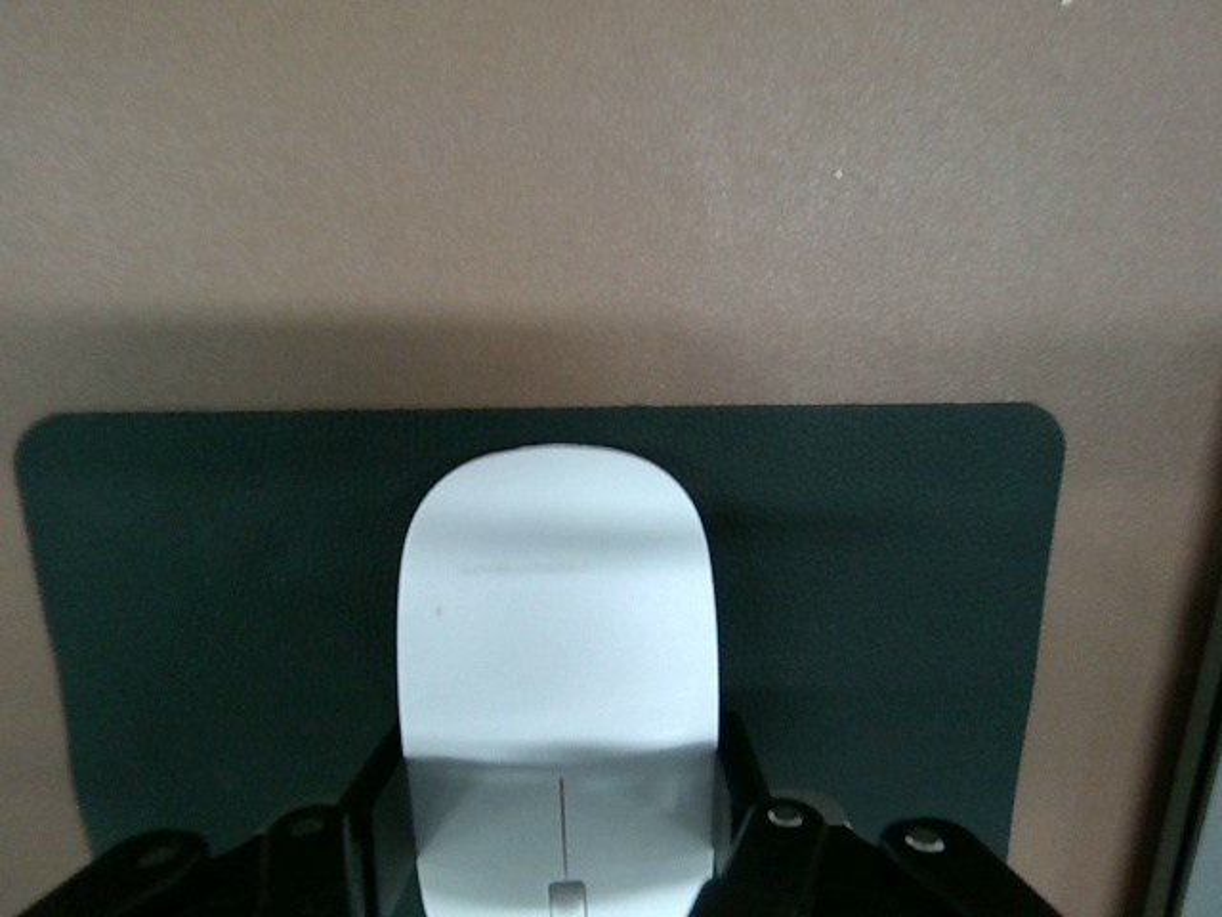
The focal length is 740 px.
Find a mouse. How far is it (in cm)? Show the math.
Pixel: (554, 612)
Edge pixels: (398, 681), (718, 681)
Apparent size = 718 − 398 = 320 px
Real size ≈ 6.0 cm
Distance = focal length × real size ÷ apparent size = 740 × 6.0 ÷ 320 = 13.9 cm
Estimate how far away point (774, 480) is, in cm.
14.9
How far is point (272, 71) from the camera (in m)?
0.126
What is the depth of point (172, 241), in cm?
13.1
